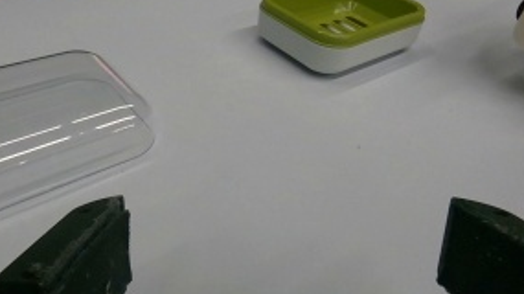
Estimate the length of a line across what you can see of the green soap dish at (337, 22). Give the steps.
True span ≈ 14.0 cm
Opposite edges: (266, 39), (423, 7)
Span in pixels = √((423 - 266)² + (39 - 7)²) = 160 px
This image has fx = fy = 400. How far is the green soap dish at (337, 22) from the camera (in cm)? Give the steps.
Depth = focal length × true span / span in pixels = 400 × 14.0 / 160 = 35.0 cm
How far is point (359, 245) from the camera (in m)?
0.21
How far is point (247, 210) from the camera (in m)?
0.22
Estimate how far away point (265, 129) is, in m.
0.27
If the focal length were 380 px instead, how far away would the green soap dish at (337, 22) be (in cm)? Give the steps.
Depth = focal length × true span / span in pixels = 380 × 14.0 / 160 = 33.2 cm
